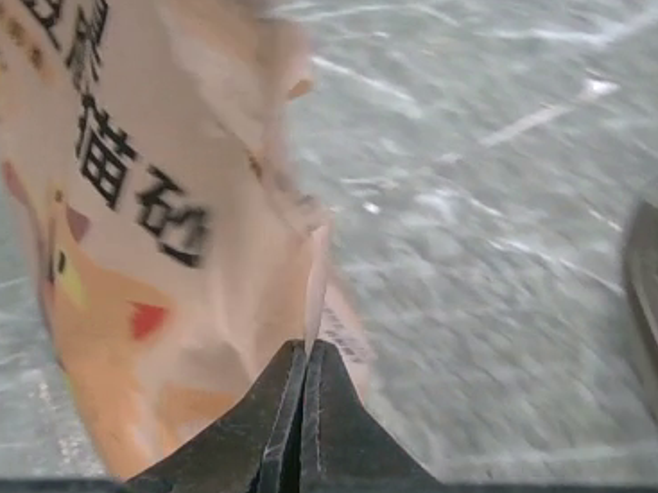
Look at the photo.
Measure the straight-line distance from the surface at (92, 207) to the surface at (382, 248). 19.2 centimetres
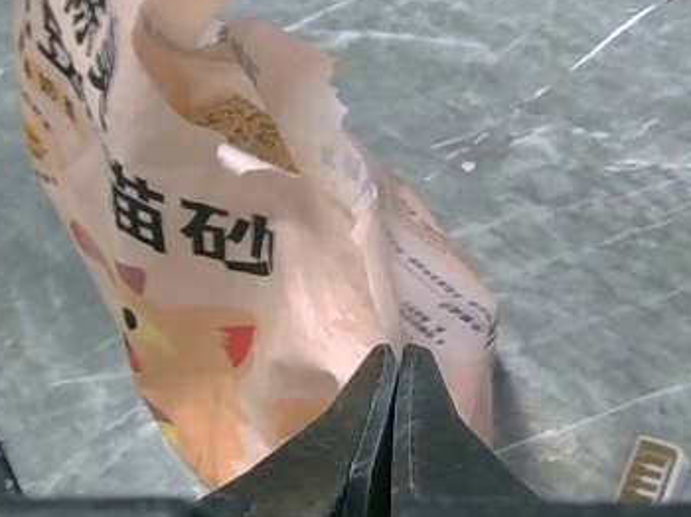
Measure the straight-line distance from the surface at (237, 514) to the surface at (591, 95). 35.1 centimetres
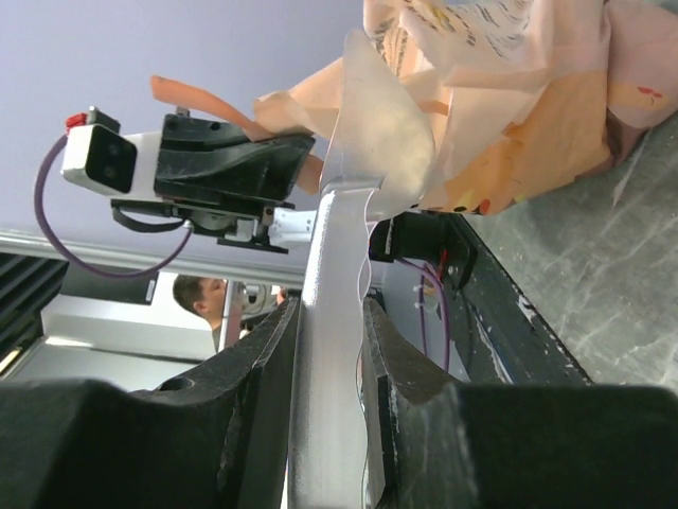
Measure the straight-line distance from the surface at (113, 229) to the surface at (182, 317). 258.4 centimetres
